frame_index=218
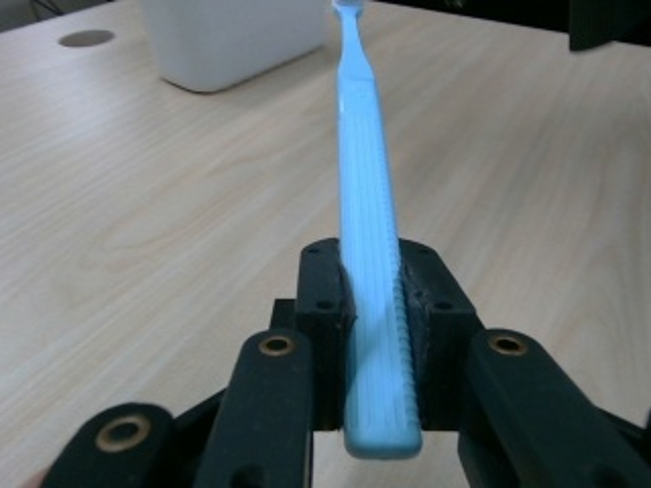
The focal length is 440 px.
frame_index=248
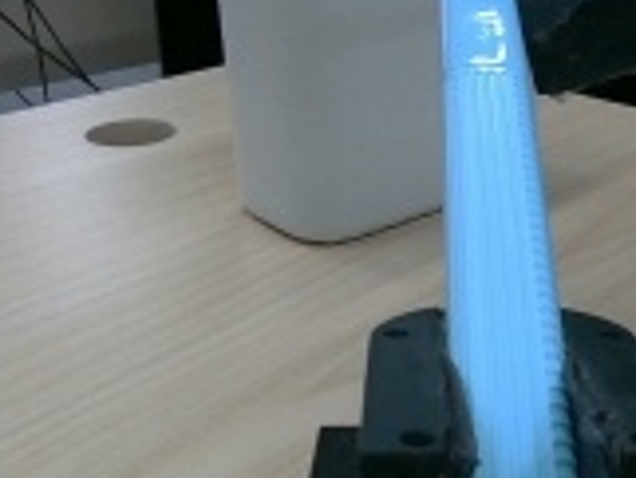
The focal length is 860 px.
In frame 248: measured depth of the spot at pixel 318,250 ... 36.0 centimeters.
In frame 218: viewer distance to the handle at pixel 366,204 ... 9.2 centimeters.
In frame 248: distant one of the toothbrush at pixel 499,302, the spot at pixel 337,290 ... The spot at pixel 337,290.
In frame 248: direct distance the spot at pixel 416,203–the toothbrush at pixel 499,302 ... 29.1 centimeters.
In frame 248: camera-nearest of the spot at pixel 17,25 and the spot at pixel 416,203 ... The spot at pixel 416,203.
